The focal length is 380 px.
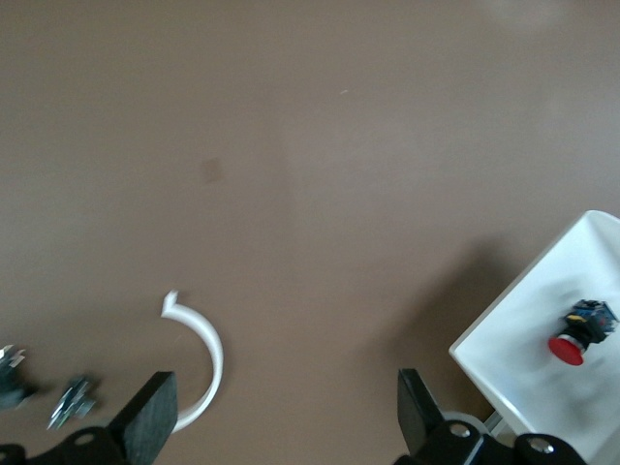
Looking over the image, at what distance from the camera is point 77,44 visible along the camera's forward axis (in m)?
0.45

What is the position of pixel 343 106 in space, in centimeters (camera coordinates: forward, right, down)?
(52.8, 4.3, -18.4)

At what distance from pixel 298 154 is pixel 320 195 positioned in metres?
0.06

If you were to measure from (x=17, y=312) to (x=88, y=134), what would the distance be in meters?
0.23

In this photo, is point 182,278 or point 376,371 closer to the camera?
point 182,278

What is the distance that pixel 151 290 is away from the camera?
0.48 meters

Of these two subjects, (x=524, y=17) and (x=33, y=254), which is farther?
(x=524, y=17)

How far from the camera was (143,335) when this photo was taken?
0.48 meters

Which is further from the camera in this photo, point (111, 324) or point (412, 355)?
point (412, 355)

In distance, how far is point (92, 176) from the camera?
462 mm

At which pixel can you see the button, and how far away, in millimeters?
[582, 334], 460 millimeters

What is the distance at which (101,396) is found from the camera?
18.54 inches

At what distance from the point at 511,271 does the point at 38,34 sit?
0.72m

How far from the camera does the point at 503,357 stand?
1.531 feet

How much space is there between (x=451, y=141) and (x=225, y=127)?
33.4 centimetres

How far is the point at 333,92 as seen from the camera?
1.721 ft

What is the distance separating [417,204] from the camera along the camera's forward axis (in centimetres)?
55.6

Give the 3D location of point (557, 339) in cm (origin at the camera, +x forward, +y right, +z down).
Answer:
(45.9, 30.1, 12.7)
